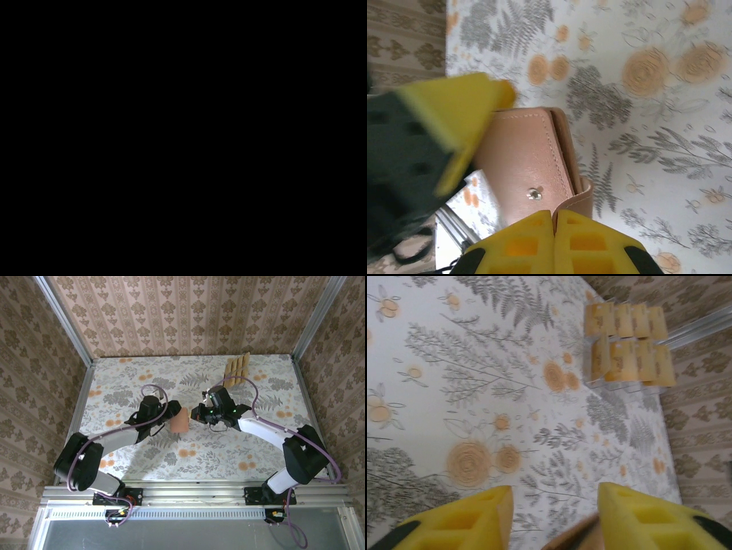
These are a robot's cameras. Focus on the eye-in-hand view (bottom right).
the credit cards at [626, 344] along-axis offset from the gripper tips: 338 millimetres.
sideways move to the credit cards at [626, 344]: Right by 131 millimetres.
